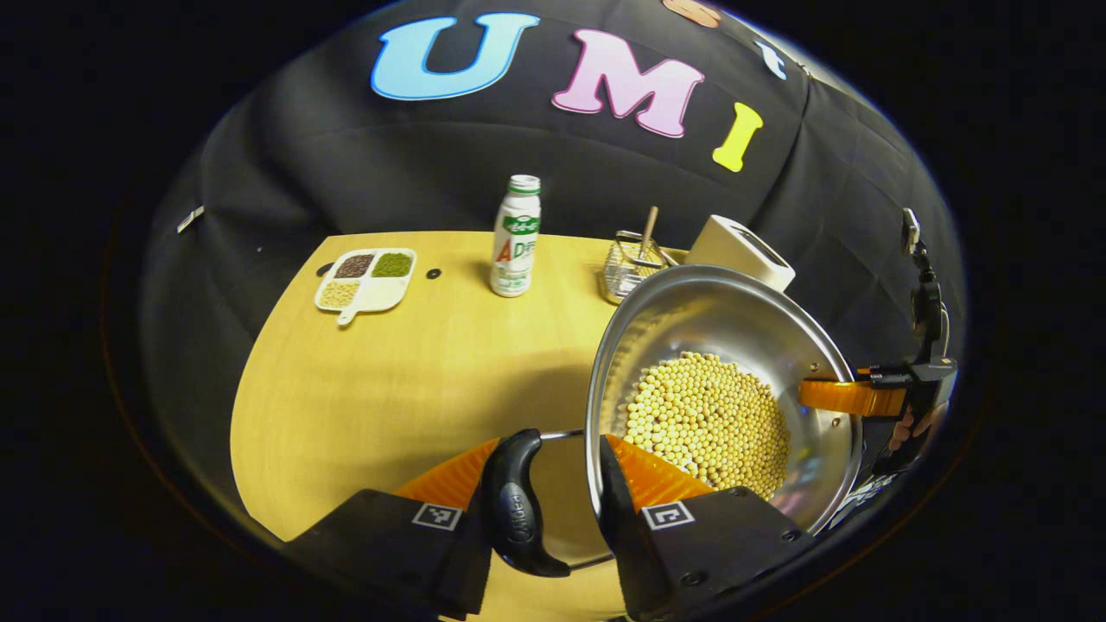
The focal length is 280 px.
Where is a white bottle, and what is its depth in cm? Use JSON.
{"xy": [516, 225], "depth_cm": 33.0}
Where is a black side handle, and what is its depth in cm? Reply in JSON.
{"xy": [512, 510], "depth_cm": 7.4}
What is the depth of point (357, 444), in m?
0.210
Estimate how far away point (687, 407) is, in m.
0.182
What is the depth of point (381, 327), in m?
0.328
